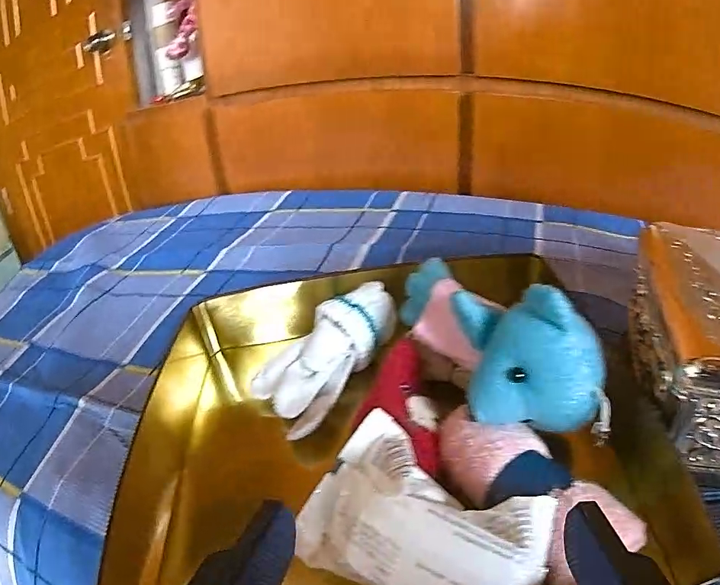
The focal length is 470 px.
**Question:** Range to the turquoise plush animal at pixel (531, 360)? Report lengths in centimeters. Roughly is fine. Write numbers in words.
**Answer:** twenty-one centimetres

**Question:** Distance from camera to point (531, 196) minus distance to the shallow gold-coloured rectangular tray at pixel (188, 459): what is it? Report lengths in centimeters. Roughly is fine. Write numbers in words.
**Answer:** thirty-one centimetres

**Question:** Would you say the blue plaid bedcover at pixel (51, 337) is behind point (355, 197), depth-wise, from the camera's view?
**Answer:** nope

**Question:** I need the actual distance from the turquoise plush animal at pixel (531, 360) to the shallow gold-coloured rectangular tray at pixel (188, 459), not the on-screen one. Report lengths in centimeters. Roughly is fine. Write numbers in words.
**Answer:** twenty-three centimetres

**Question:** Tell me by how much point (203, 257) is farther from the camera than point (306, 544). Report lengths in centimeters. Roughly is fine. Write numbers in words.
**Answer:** thirty-four centimetres

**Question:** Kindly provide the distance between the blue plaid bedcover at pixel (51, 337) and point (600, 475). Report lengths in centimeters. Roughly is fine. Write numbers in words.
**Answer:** fifty-five centimetres

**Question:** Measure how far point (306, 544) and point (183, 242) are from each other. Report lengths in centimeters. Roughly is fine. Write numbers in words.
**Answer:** forty-nine centimetres

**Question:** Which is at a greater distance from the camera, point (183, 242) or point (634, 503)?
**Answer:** point (183, 242)

